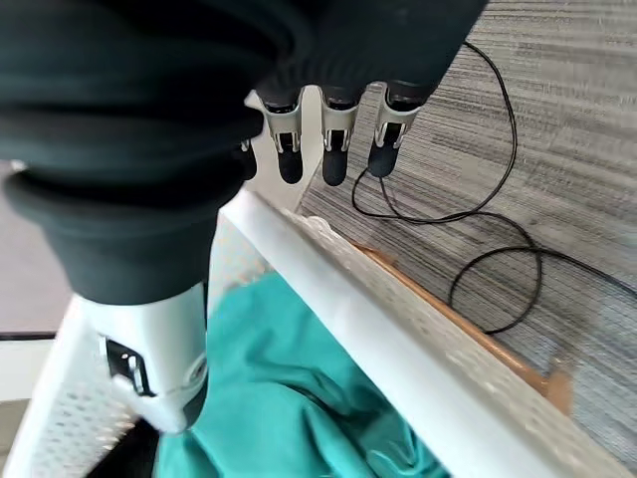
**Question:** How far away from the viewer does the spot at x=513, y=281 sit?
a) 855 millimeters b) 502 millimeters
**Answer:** b) 502 millimeters

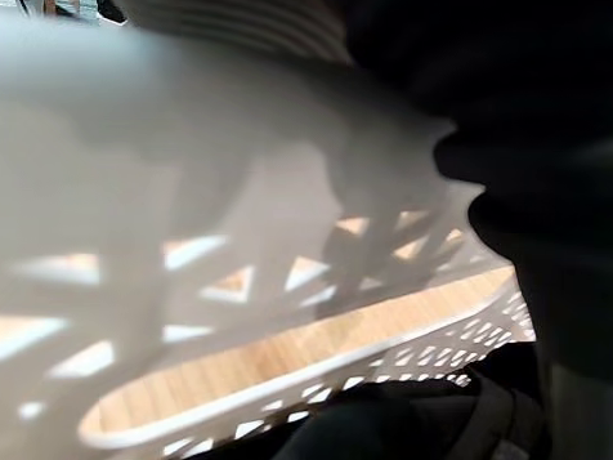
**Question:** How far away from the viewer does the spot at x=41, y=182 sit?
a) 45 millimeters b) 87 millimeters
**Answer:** a) 45 millimeters

